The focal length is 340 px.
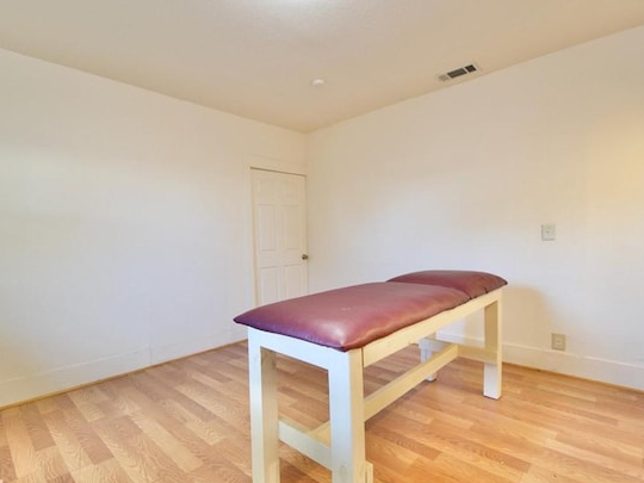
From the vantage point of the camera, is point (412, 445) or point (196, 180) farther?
point (196, 180)

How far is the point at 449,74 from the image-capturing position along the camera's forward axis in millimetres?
2794

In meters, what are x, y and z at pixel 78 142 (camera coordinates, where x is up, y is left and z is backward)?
(0.74, 1.84, -2.42)

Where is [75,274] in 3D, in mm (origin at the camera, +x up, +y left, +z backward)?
(-253, 1860, -2411)

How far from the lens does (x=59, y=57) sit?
223 cm

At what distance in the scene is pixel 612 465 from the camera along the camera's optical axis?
62.7 inches

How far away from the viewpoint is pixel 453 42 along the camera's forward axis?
2316 millimetres

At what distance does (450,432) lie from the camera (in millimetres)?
1843

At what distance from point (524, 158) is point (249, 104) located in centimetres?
238

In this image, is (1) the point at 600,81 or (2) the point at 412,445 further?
(1) the point at 600,81

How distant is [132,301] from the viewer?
8.94 ft

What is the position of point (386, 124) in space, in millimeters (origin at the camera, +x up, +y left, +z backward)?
(1172, -638, -3452)

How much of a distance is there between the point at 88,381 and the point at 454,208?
3299mm

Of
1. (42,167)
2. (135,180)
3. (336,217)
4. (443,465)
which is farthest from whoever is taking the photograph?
(336,217)

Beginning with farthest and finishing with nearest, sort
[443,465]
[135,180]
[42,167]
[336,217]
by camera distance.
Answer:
[336,217]
[135,180]
[42,167]
[443,465]

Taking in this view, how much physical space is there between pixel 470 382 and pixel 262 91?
2.82 metres

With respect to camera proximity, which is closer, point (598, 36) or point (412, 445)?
point (412, 445)

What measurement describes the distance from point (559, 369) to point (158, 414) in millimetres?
2824

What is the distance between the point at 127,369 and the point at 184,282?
2.77 ft

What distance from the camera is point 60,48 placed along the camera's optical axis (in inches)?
83.3

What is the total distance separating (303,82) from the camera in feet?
9.15

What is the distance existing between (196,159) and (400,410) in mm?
2694

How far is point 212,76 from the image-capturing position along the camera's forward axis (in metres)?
2.61
